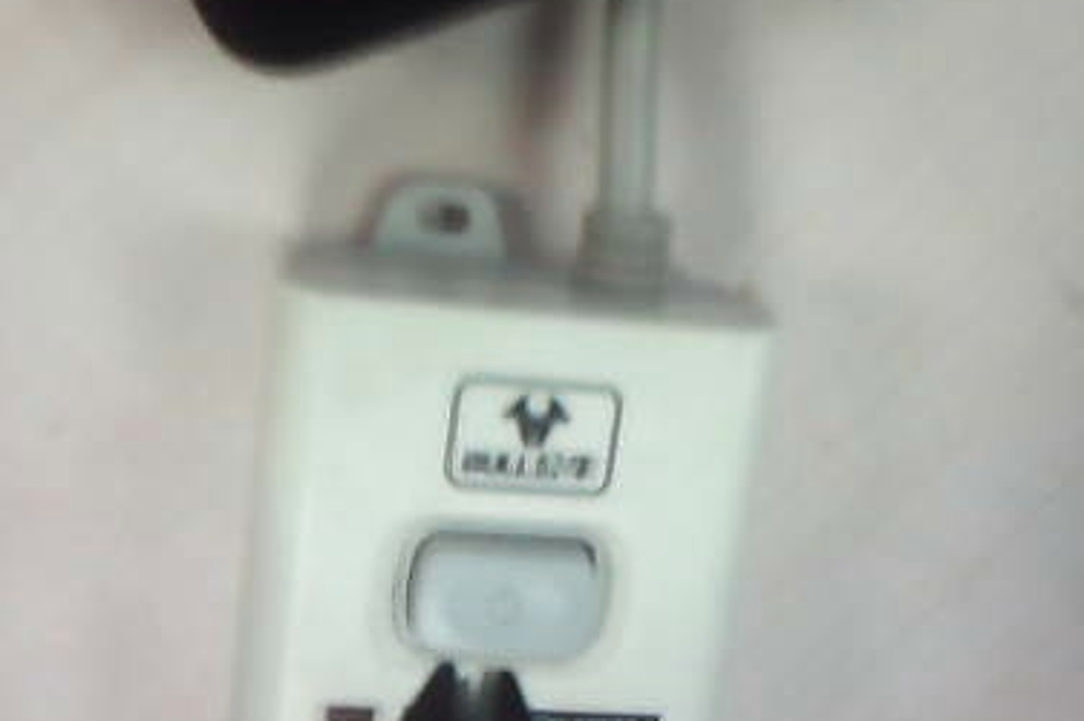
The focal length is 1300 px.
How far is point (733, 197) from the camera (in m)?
0.18
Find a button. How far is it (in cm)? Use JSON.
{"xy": [497, 598], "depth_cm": 14.6}
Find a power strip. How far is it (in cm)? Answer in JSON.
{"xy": [508, 445], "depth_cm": 14.2}
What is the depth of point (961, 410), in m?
0.19
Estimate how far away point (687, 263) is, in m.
0.18
